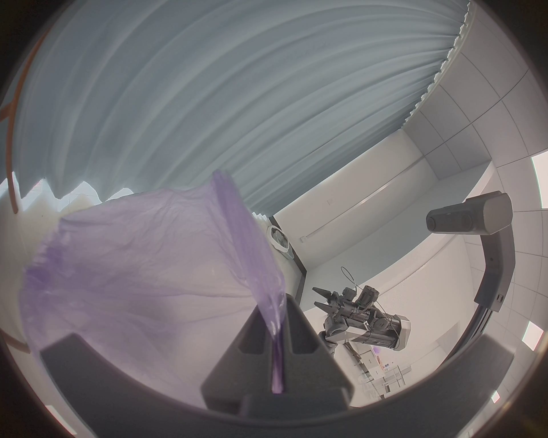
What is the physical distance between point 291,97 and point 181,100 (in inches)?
18.72

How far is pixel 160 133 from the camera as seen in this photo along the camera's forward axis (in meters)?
0.447

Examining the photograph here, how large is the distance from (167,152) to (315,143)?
1025mm

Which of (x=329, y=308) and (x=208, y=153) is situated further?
(x=208, y=153)

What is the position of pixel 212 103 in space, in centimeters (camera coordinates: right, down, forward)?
(-22.8, -43.5, 44.2)

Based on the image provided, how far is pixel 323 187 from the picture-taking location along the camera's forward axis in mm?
2177

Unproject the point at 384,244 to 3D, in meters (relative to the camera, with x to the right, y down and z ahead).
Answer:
(1.233, 0.280, 1.390)

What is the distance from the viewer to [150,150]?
0.481m

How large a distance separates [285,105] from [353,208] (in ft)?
6.273

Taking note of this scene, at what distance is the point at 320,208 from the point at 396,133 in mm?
1908

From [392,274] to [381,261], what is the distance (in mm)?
190

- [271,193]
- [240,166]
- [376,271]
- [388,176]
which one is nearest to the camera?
[240,166]

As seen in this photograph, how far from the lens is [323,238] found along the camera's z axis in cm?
219.2

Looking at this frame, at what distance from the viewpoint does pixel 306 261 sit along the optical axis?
2.250 meters

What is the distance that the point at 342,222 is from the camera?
6.952 feet

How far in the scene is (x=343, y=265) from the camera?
1648 millimetres

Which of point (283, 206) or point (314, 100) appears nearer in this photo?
point (314, 100)

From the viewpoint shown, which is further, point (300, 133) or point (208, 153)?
point (300, 133)

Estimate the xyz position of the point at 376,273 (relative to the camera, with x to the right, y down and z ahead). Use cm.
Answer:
(85.1, 44.3, 102.3)

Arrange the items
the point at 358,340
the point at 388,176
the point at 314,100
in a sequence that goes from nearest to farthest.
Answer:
the point at 358,340 → the point at 314,100 → the point at 388,176

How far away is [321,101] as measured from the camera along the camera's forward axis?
64.7 centimetres

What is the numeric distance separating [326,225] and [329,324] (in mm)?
1877

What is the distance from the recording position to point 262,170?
3.524 ft
